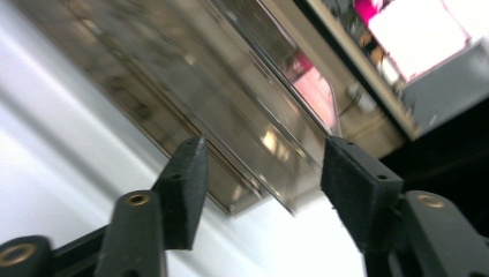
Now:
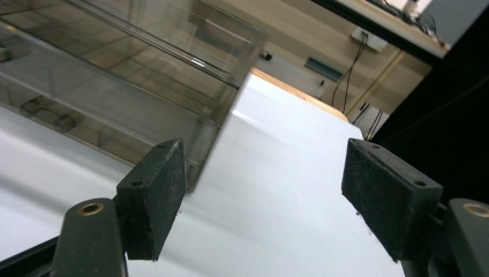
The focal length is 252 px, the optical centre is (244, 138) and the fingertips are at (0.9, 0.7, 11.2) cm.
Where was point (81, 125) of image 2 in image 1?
[153, 120]
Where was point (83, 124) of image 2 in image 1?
[156, 120]
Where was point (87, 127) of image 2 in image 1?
[157, 124]
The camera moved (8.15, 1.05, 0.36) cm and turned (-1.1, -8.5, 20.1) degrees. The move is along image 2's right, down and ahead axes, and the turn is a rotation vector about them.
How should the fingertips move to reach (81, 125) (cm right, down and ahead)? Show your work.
Same point in image 1: (153, 120)
Lens distortion: small
With the camera's turn undone = (153, 120) rotated by (1.1, 8.5, -20.1) degrees = (191, 141)
Parallax in x = 191 − 81 = 110 px
Pixels from centre = 191 − 244 = -53 px
Depth = (focal length × move right − pixels from centre × move ahead) ÷ parallax = (252 × 8.15 − (-53) × 0.36) ÷ 110 = (2053.8 − (-19.08)) ÷ 110 = 2072.88 ÷ 110 = 18.8 cm
Right of the camera = (x − centre x) × depth ÷ focal length = (81 − 244) × 18.8 ÷ 252 = -12.2 cm
Down from the camera = (y − centre y) × depth ÷ focal length = (125 − 138) × 18.8 ÷ 252 = -1.0 cm
From the fingertips = (right, down, depth) − fingertips = (-12.2, -1.0, 18.8) − (0.9, 0.7, 11.2) = (-13.1, -1.7, 7.6) cm
Would closing now pinch that exact spot? no
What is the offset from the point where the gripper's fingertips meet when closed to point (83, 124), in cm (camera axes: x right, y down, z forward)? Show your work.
Same point in image 1: (156, 120)
Lens distortion: small
With the camera's turn undone = (156, 120) rotated by (1.1, 8.5, -20.1) degrees = (194, 140)
Parallax in x = 194 − 83 = 111 px
Pixels from centre = 194 − 244 = -50 px
Depth = (focal length × move right − pixels from centre × move ahead) ÷ parallax = (252 × 8.15 − (-50) × 0.36) ÷ 111 = (2053.8 − (-18)) ÷ 111 = 2071.8 ÷ 111 = 18.7 cm
Right of the camera = (x − centre x) × depth ÷ focal length = (83 − 244) × 18.7 ÷ 252 = -11.9 cm
Down from the camera = (y − centre y) × depth ÷ focal length = (124 − 138) × 18.7 ÷ 252 = -1.0 cm
From the fingertips = (right, down, depth) − fingertips = (-11.9, -1.0, 18.7) − (0.9, 0.7, 11.2) = (-12.8, -1.7, 7.5) cm
Would closing now pinch that exact spot? no
